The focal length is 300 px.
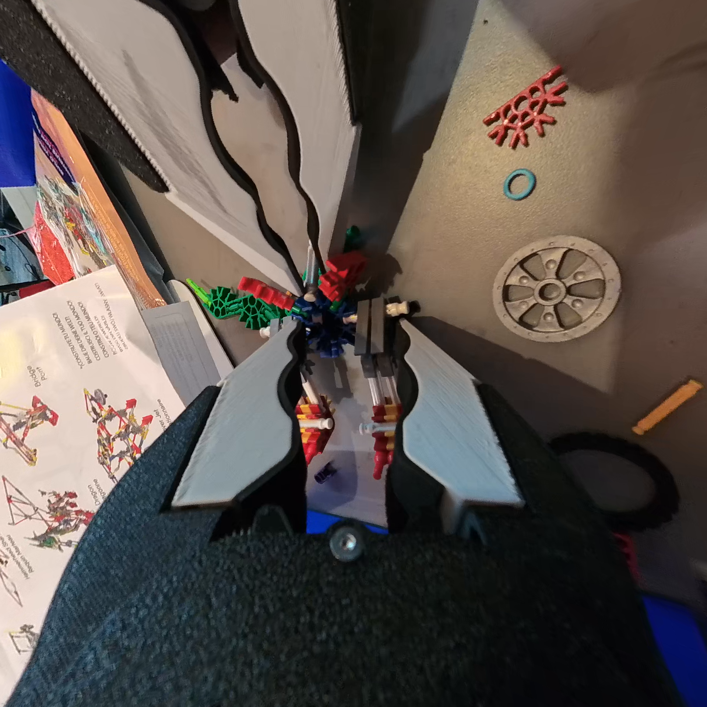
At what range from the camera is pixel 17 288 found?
9.728 ft

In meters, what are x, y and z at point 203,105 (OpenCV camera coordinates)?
(-0.041, -0.067, 0.080)

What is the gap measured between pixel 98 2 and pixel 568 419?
0.19m

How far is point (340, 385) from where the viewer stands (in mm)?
196

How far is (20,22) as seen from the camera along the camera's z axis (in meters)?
0.06

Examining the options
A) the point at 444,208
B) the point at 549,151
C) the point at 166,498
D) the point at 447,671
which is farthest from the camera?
the point at 444,208

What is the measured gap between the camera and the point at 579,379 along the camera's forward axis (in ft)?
0.38

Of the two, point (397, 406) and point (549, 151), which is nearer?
point (549, 151)

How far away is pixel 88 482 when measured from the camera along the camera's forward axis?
0.452ft

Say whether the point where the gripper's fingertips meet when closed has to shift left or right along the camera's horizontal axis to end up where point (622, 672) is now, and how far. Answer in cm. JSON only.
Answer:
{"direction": "right", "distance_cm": 3.5}

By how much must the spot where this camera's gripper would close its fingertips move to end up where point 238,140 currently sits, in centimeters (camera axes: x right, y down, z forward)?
(-6.5, -10.5, 1.6)

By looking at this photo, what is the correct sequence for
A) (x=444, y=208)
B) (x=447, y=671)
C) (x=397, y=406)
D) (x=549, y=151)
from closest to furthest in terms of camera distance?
1. (x=447, y=671)
2. (x=549, y=151)
3. (x=444, y=208)
4. (x=397, y=406)

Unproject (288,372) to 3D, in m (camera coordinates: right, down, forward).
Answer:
(-0.021, 0.006, 0.098)

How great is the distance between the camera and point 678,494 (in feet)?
0.36

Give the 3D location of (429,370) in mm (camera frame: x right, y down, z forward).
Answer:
(25, 6, 99)

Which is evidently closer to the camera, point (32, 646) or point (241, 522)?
point (241, 522)

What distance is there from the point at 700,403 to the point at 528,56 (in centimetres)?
12.6

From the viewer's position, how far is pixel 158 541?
0.180ft

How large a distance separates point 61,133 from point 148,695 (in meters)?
0.35

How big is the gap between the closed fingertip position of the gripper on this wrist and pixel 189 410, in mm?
89

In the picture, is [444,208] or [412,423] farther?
[444,208]

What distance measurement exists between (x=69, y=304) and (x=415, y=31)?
0.17m

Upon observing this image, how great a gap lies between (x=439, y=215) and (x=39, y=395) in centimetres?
19.0

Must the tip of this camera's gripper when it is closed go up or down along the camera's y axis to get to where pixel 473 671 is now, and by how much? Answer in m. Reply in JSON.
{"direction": "down", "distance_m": 0.057}

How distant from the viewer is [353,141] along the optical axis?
0.10 meters

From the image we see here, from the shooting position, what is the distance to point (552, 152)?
0.10m

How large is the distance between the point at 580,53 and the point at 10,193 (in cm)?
69.3
